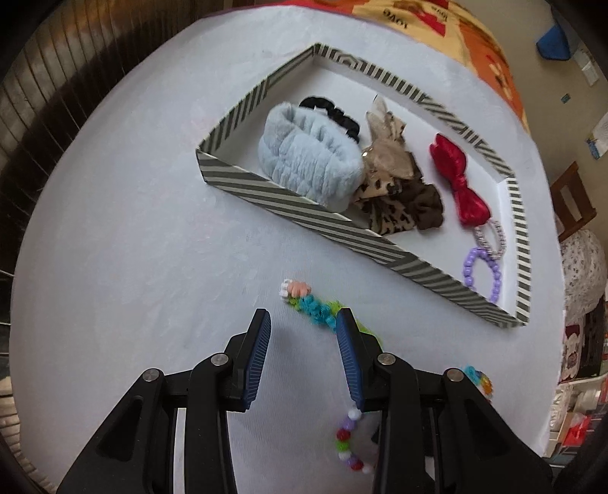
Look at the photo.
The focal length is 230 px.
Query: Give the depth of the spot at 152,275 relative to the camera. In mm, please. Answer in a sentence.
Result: The estimated depth of the spot at 152,275 from the camera is 130mm.
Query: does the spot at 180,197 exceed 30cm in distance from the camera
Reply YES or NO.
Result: NO
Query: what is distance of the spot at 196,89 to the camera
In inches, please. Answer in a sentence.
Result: Relative to the camera, the spot at 196,89 sits at a depth of 7.0in.
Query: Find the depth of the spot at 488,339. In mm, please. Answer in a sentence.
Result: The depth of the spot at 488,339 is 176mm.
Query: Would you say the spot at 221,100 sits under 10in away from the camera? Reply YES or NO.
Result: YES
